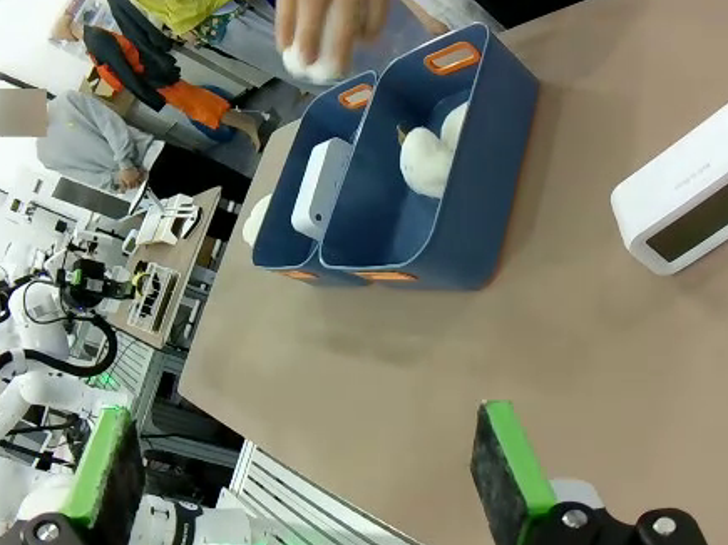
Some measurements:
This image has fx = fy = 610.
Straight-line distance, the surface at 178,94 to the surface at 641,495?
approximately 410.4 centimeters

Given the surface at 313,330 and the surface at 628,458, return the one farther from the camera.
the surface at 313,330

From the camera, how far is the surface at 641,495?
approximately 37.1 centimeters

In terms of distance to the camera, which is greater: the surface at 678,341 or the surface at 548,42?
the surface at 548,42

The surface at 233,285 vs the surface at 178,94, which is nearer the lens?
the surface at 233,285

